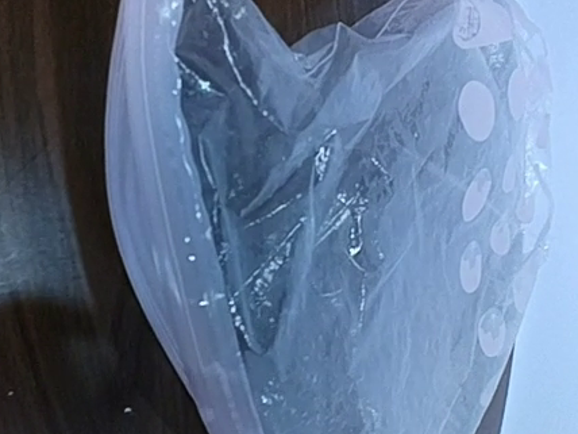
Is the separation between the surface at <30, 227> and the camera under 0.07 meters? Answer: No.
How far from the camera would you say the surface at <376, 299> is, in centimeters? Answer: ~16.7 centimeters.
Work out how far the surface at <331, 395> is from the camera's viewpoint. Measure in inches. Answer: ~6.1 inches.
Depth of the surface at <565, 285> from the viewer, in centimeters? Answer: ~43.6 centimeters.
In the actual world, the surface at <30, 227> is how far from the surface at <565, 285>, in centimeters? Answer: ~49.8 centimeters.
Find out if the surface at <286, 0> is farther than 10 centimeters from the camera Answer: Yes.
